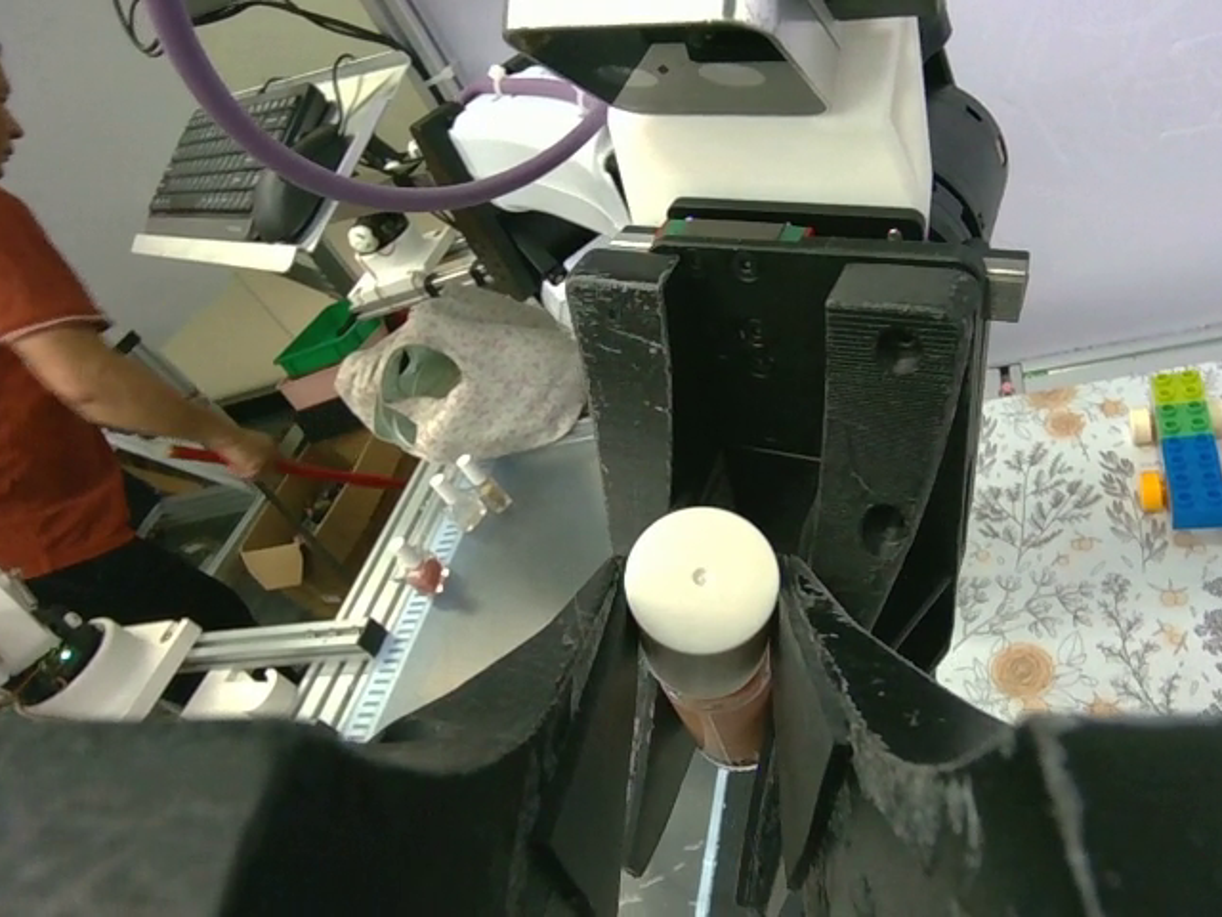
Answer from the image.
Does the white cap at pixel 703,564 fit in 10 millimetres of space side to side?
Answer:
No
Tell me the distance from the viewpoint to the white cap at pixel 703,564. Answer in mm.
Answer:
About 126 millimetres
